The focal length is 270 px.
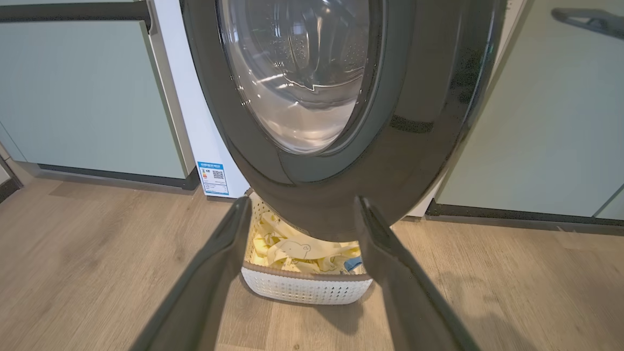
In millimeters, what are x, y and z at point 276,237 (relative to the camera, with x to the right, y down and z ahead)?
(-76, 132, 571)

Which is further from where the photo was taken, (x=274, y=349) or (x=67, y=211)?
(x=67, y=211)

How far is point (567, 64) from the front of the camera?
444 mm

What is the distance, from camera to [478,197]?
2.167 feet

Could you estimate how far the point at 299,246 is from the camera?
0.512 metres

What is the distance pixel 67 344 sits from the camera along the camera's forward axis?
1.549 feet

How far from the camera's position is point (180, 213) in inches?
28.45

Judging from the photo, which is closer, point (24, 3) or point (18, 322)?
point (24, 3)

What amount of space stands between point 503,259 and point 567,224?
23.6cm

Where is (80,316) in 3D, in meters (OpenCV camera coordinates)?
(-0.465, 0.285, 0.510)

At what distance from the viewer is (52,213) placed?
27.45 inches

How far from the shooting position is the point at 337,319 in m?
0.537

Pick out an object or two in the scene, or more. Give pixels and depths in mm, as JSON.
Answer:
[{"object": "pale green cabinet panels", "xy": [67, 84], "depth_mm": 540}]

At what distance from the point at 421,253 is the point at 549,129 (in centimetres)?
38.1

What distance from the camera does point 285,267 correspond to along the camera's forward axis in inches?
18.65

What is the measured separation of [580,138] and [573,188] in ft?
0.506

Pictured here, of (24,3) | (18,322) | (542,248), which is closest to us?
(24,3)

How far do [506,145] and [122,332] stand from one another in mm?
854
